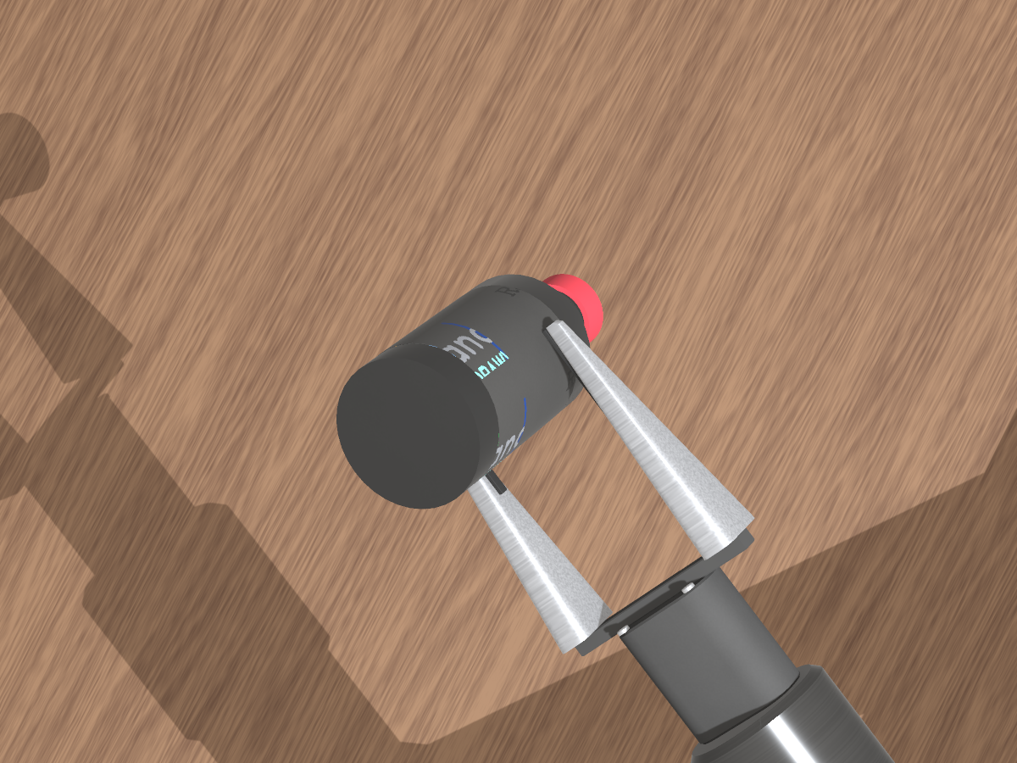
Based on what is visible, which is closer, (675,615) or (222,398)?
(675,615)

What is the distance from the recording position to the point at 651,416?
1032 millimetres

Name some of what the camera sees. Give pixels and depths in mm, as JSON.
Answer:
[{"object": "bottle", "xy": [464, 388], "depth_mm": 983}]

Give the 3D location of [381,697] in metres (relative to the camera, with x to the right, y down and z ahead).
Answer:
(-0.087, 0.217, 1.969)

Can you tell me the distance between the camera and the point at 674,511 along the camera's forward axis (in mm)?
1025

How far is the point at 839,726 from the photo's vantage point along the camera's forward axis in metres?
1.032

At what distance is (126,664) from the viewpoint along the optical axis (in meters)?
1.970

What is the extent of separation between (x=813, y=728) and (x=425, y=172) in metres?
1.023

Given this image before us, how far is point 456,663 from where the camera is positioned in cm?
197.1

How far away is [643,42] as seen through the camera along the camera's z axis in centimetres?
200.6

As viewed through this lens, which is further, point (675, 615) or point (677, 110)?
point (677, 110)

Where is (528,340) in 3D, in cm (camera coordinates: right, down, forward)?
(0.7, -1.5, 102.6)

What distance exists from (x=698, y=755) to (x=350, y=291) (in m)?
0.986

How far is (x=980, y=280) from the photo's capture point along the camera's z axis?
1.992 m

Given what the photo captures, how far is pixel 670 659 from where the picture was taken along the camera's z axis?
1045 mm

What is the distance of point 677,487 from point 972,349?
39.51 inches

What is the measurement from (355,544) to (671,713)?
9.71 inches
